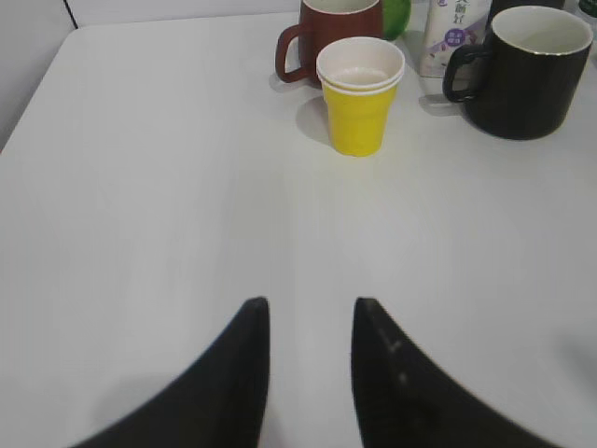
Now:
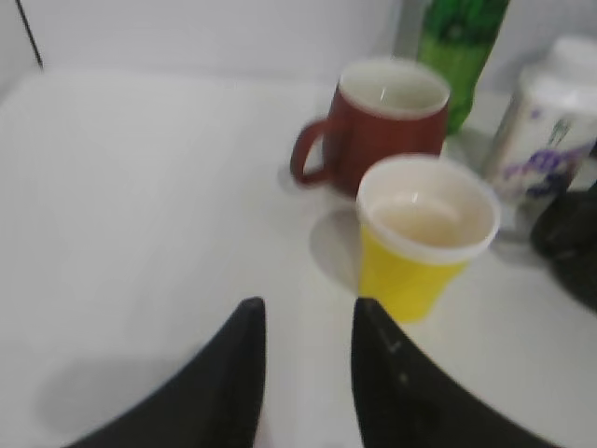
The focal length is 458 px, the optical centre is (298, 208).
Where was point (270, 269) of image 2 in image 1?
[269, 136]
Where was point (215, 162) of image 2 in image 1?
[221, 78]
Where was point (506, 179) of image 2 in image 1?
[432, 57]
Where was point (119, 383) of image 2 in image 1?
[183, 201]
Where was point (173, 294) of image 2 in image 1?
[207, 156]
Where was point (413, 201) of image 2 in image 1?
[356, 70]
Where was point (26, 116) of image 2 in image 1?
[78, 65]
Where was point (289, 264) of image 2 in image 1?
[282, 131]
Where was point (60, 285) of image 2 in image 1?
[132, 159]
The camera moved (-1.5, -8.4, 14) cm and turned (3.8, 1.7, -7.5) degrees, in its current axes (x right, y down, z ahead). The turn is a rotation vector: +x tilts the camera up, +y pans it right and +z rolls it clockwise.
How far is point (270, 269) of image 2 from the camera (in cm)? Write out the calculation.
In image 1: (269, 136)
Lens distortion: small
With the camera's turn undone = (269, 136) rotated by (-3.8, -1.7, 7.5) degrees = (263, 163)
Disparity in y = 163 − 269 = -106 px
Pixels from centre = 163 − 208 = -45 px
Depth = (focal length × move down − pixels from centre × move ahead) / disparity = (458 × (-8.4) − (-45) × 14) / (-106) = (-3847.2 − (-630)) / (-106) = -3217.2 / (-106) = 30.4 cm
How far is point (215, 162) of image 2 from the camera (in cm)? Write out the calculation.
In image 1: (221, 78)
Lens distortion: small
With the camera's turn undone = (221, 78) rotated by (-3.8, -1.7, 7.5) degrees = (224, 100)
Disparity in y = 100 − 162 = -62 px
Pixels from centre = 100 − 208 = -108 px
Depth = (focal length × move down − pixels from centre × move ahead) / disparity = (458 × (-8.4) − (-108) × 14) / (-62) = (-3847.2 − (-1512)) / (-62) = -2335.2 / (-62) = 37.7 cm
